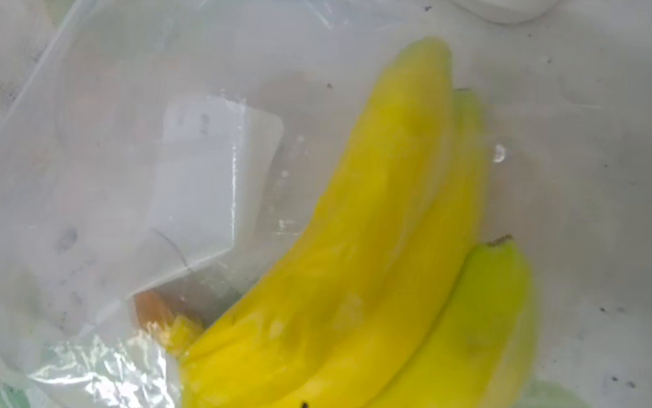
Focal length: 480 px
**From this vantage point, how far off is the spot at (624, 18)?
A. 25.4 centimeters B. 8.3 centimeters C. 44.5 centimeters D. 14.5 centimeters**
A. 25.4 centimeters

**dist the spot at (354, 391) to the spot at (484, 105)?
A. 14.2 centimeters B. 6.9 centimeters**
A. 14.2 centimeters

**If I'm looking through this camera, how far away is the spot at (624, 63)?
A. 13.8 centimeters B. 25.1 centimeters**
B. 25.1 centimeters

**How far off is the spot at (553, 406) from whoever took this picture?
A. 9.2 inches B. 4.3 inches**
A. 9.2 inches

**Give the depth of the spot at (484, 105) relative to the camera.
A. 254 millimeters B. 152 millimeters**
A. 254 millimeters

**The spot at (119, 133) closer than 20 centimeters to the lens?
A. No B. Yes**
A. No

